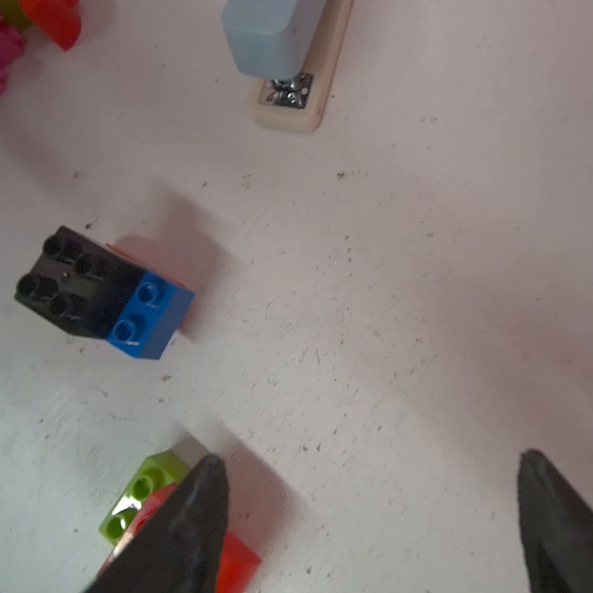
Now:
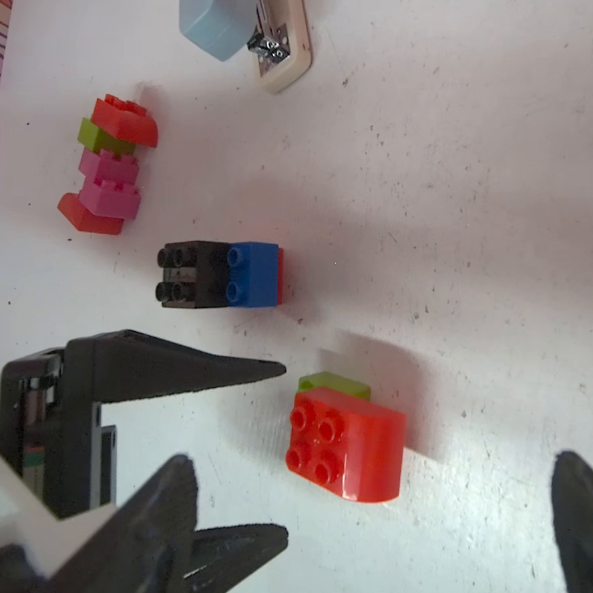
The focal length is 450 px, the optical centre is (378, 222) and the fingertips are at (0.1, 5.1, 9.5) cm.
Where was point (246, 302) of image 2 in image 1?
[131, 347]
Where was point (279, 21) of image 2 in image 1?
[308, 69]
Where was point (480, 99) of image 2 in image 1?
[455, 291]
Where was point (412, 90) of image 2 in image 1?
[400, 234]
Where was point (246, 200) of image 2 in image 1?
[162, 203]
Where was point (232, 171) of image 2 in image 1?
[160, 158]
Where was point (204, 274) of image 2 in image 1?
[100, 294]
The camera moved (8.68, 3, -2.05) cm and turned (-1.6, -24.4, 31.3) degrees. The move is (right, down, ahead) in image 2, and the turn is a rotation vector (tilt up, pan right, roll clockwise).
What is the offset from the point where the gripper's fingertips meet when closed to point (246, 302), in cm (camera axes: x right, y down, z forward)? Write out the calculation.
Match in image 1: (131, 347)
Lens distortion: small
Without the rotation = (131, 347) rotated by (1.6, 24.4, -31.3) degrees = (420, 374)
Shift in x = 420 - 246 = 174 px
Pixels from centre = 420 - 378 = 42 px
Depth = (focal length * move right - pixels from centre * move ahead) / shift = (450 * 8.68 - 42 * (-2.05)) / 174 = (3906 - (-86.1)) / 174 = 3992.1 / 174 = 22.9 cm
Right of the camera ~ -6.7 cm
Down from the camera ~ 3.8 cm
Offset = (right, down, depth) - fingertips = (-6.7, 3.8, 22.9) - (0.1, 5.1, 9.5) = (-6.8, -1.3, 13.4) cm
Between the fingers? no
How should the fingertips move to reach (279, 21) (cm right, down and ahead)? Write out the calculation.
Match in image 1: (308, 69)
Lens distortion: small
Without the rotation = (308, 69) rotated by (1.6, 24.4, -31.3) degrees = (419, 65)
Shift in x = 419 - 279 = 140 px
Pixels from centre = 419 - 378 = 41 px
Depth = (focal length * move right - pixels from centre * move ahead) / shift = (450 * 8.68 - 41 * (-2.05)) / 140 = (3906 - (-84.05)) / 140 = 3990.05 / 140 = 28.5 cm
Right of the camera ~ -6.3 cm
Down from the camera ~ -11.9 cm
Offset = (right, down, depth) - fingertips = (-6.3, -11.9, 28.5) - (0.1, 5.1, 9.5) = (-6.4, -17.0, 19.0) cm
Between the fingers? no
